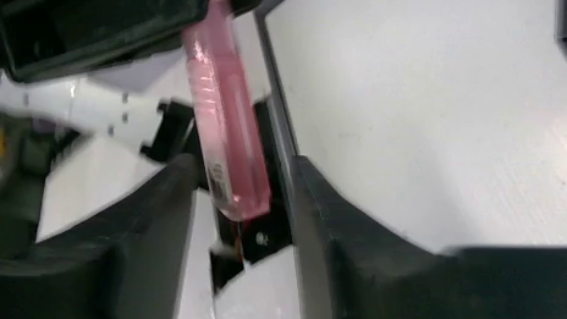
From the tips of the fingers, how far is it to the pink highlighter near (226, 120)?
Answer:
2.1cm
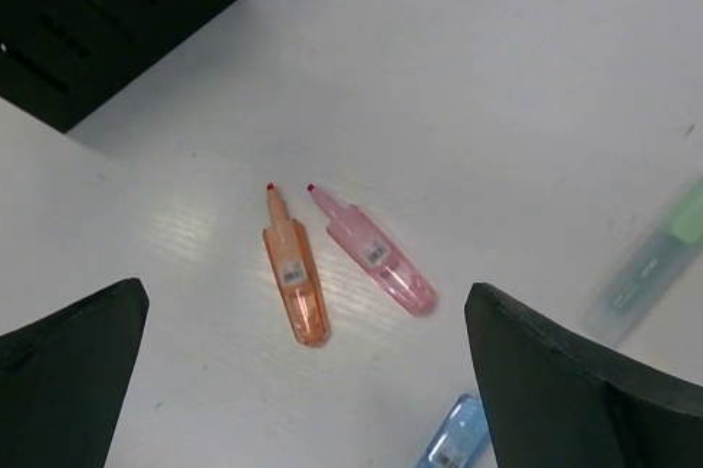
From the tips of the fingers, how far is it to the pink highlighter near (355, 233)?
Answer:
21.7cm
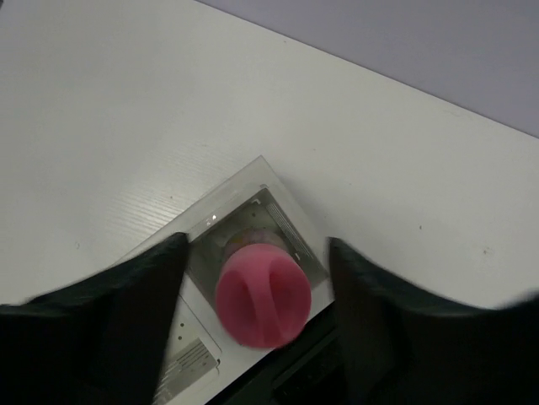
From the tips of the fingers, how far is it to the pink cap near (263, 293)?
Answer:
3.2cm
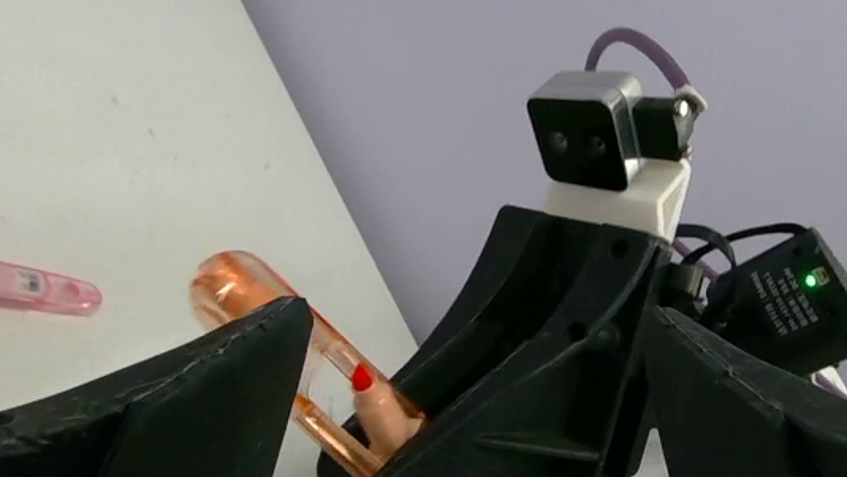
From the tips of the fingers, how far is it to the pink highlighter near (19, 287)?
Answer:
34.9cm
